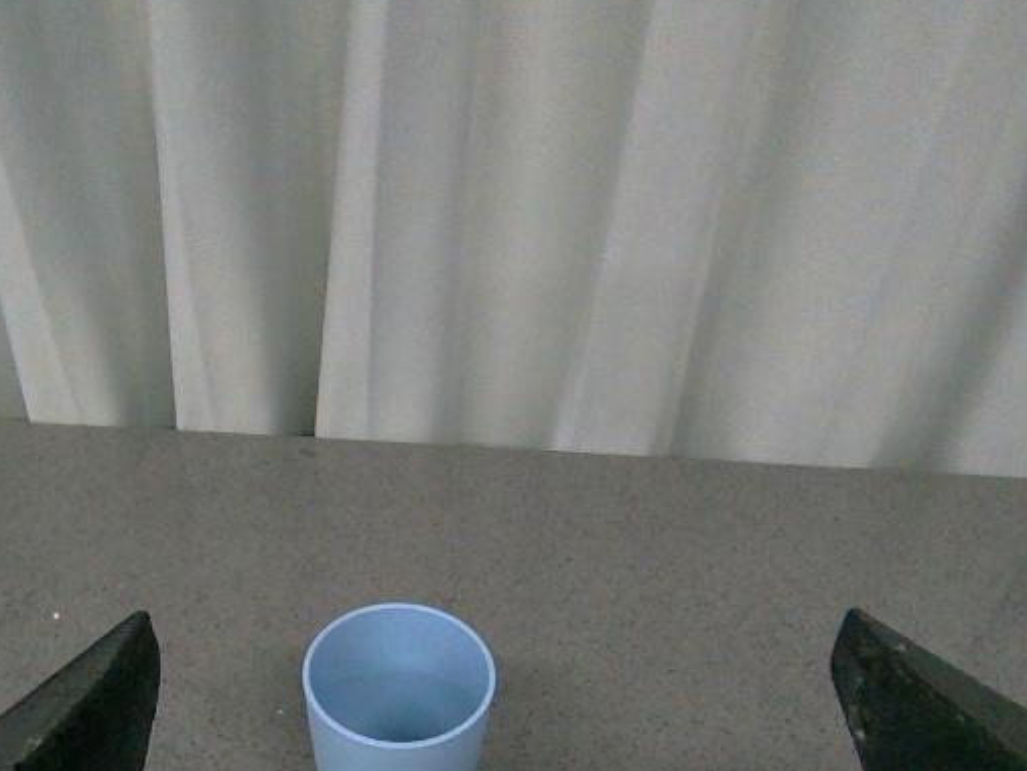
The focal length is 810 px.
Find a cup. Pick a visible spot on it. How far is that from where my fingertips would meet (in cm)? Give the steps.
Where the fingertips would meet: pixel (482, 641), depth ≈ 10.2 cm
Cup: pixel (400, 680), depth ≈ 38.8 cm
Forward = object depth - fingertip depth = 38.8 - 10.2 = 28.6 cm
Right of the fingertips ≈ -1.4 cm
Down from the fingertips ≈ 7.9 cm
Distance = √(forward² + right² + down²) = √(28.6² + (-1.4)² + 7.9²) = 29.7 cm
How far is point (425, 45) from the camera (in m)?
0.539
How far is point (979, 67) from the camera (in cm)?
51.5
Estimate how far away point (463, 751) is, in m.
0.322
